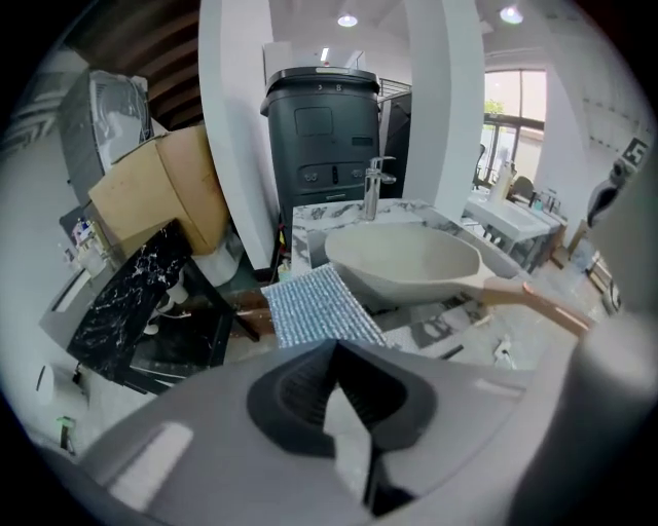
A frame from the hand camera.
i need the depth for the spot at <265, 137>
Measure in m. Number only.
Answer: 0.867
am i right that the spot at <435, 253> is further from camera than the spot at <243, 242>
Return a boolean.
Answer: false
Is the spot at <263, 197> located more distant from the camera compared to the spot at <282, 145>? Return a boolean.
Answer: true
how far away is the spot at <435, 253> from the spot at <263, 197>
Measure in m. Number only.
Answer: 0.933
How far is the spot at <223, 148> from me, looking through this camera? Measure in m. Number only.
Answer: 0.452
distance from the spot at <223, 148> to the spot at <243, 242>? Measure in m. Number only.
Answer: 0.447
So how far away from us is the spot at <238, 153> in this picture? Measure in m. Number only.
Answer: 0.514
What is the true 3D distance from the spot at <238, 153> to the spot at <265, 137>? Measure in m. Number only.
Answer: 0.558
